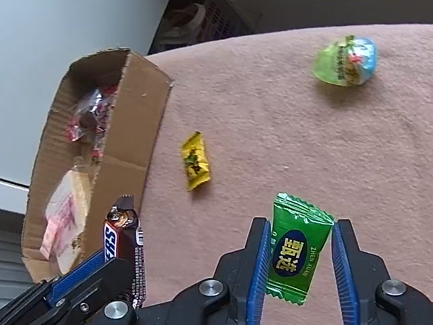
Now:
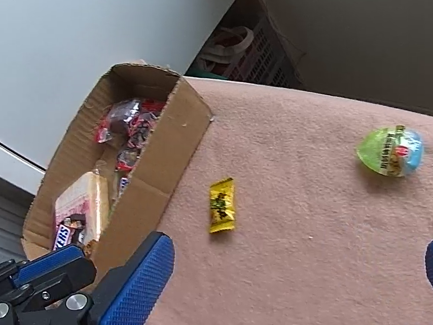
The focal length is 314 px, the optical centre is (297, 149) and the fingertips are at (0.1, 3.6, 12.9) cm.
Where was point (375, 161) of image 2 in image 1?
[331, 75]
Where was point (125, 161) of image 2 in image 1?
[98, 148]
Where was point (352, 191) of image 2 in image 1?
[317, 111]
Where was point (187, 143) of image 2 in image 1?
[151, 112]
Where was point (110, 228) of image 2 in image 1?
[92, 210]
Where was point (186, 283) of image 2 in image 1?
[179, 249]
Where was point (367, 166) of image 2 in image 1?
[326, 82]
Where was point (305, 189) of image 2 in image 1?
[271, 121]
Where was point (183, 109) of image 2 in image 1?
[139, 80]
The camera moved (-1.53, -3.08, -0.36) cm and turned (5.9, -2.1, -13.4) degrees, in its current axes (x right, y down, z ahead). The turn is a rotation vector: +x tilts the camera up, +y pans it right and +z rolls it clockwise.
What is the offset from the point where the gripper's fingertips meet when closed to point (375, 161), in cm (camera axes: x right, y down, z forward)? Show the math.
Match in image 1: (331, 75)
Lens distortion: small
Without the rotation = (331, 75) rotated by (-5.9, 2.1, 13.4) degrees = (354, 119)
Parallax in y = 119 - 161 = -42 px
Pixels from centre = 119 - 149 = -30 px
Depth = (focal length × move down - pixels from centre × move ahead) / parallax = (314 × (-3.08) - (-30) × (-0.36)) / (-42) = (-967.12 - 10.8) / (-42) = -977.92 / (-42) = 23.3 cm
Right of the camera = (x - centre x) × depth / focal length = (375 - 297) × 23.3 / 314 = 5.8 cm
Down from the camera = (y - centre y) × depth / focal length = (161 - 149) × 23.3 / 314 = 0.9 cm
From the fingertips = (right, down, depth) - fingertips = (5.8, 0.9, 23.3) - (0.1, 3.6, 12.9) = (5.7, -2.7, 10.4) cm
Is that point where the fingertips would close? no
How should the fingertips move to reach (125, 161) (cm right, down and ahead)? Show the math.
Match in image 1: (98, 148)
Lens distortion: too large to triangulate
Depth ≈ 29.5 cm
Right of the camera ≈ -18.0 cm
Down from the camera ≈ 1.3 cm
From the fingertips = (right, down, depth) - fingertips = (-18.0, 1.3, 29.5) - (0.1, 3.6, 12.9) = (-18.1, -2.3, 16.6) cm
Is that point where the fingertips would close? no
